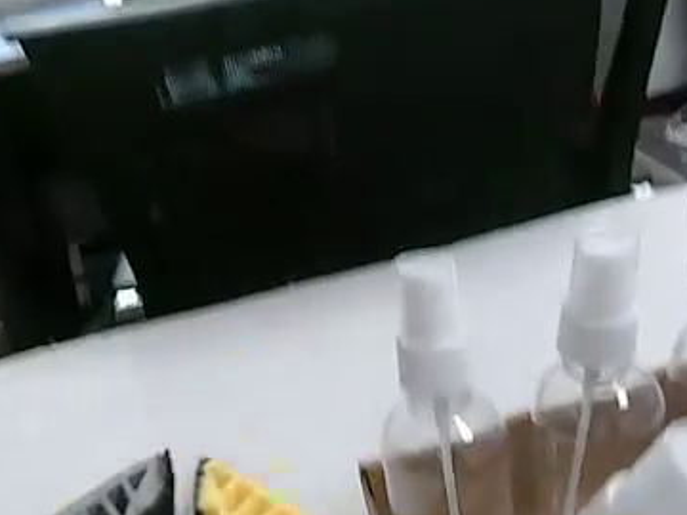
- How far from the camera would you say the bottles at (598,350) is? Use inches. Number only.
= 10.5
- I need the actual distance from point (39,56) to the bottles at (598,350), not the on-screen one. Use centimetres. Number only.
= 52.1
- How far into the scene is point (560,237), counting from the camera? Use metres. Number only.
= 0.539
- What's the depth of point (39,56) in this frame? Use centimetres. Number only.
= 64.5
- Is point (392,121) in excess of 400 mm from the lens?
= Yes
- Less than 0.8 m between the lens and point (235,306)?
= Yes
